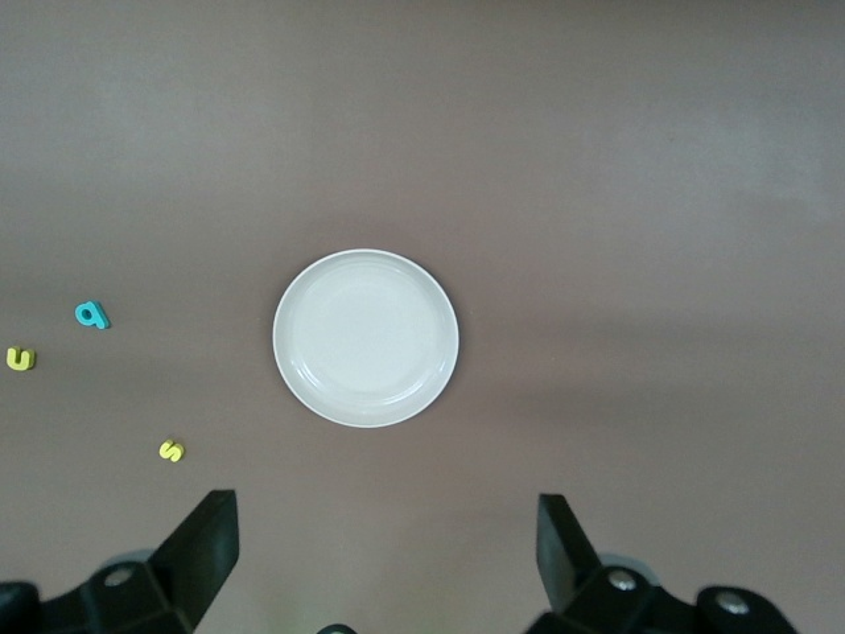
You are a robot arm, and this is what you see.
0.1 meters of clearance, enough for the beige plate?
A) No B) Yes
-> A
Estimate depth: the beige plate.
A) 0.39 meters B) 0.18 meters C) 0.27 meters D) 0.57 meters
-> D
